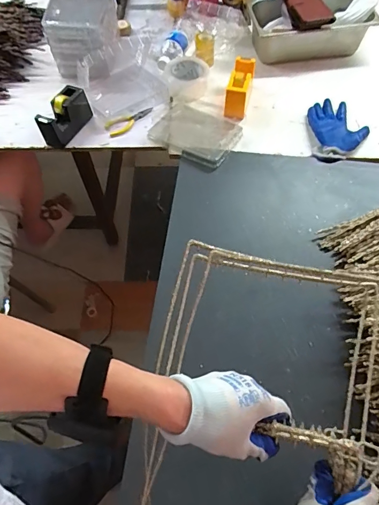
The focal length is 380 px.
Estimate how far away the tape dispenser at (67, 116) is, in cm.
88.7
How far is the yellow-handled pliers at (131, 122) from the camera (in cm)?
93.1
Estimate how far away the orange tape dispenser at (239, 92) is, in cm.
92.1
